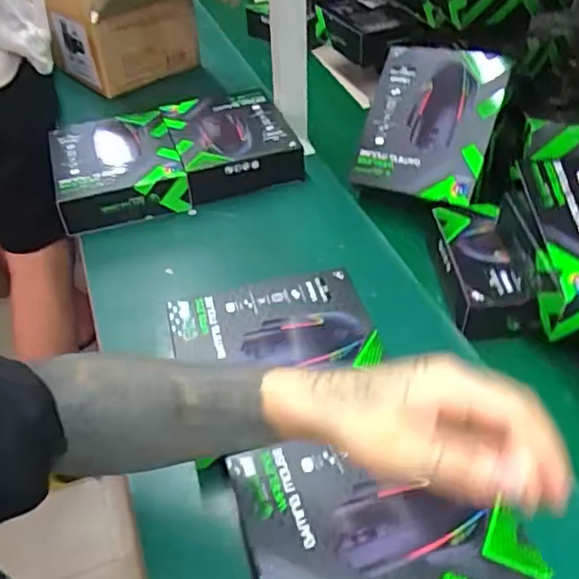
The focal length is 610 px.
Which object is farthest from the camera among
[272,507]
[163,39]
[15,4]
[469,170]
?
[163,39]

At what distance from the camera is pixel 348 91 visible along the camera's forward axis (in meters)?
1.04

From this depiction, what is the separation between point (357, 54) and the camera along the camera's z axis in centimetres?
94.6

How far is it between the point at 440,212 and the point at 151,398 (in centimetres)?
43.1

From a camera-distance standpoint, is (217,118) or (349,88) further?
(349,88)

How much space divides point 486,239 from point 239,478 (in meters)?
0.36

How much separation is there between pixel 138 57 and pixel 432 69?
1.743 feet

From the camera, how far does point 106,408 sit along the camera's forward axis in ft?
1.27

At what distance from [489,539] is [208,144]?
562mm

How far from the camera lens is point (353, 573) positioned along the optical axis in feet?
1.31

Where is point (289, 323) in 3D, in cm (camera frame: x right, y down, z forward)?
(0.0, 3.2, 56.5)

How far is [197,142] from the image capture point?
30.77 inches

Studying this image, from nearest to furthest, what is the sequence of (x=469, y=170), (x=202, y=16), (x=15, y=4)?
(x=469, y=170) → (x=15, y=4) → (x=202, y=16)

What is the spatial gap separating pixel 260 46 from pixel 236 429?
1.00 m

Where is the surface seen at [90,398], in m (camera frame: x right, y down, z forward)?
(-0.127, 0.070, 0.389)

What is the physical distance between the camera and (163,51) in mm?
1040

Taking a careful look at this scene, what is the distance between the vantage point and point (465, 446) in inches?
11.53

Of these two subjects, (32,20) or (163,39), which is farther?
(163,39)

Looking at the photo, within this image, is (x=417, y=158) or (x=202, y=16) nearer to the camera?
(x=417, y=158)

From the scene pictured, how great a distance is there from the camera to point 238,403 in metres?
0.36

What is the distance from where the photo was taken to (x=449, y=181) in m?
0.70

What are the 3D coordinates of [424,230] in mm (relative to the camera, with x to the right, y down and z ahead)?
(157, -69, 704)

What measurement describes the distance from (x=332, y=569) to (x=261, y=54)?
106.4 centimetres
